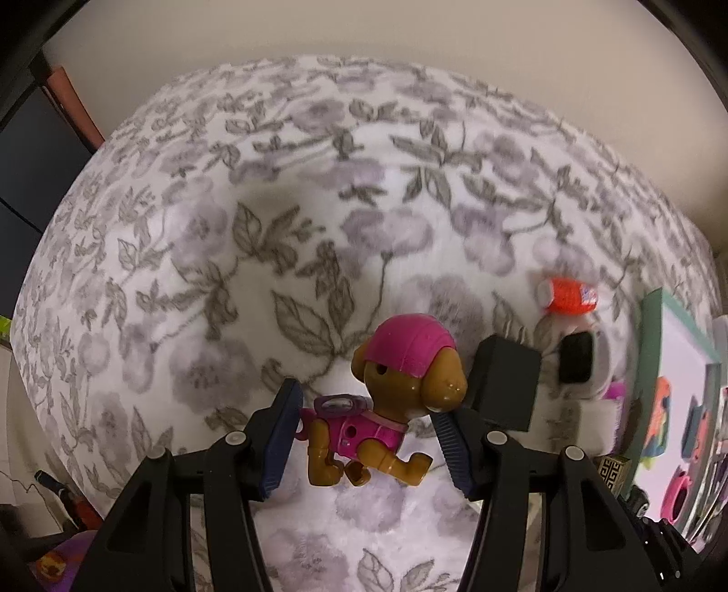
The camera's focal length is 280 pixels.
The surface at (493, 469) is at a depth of 6.3 cm.
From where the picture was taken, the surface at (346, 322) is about 17.9 cm away.
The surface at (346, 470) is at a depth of 10.1 cm.
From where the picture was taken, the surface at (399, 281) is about 18.7 cm away.
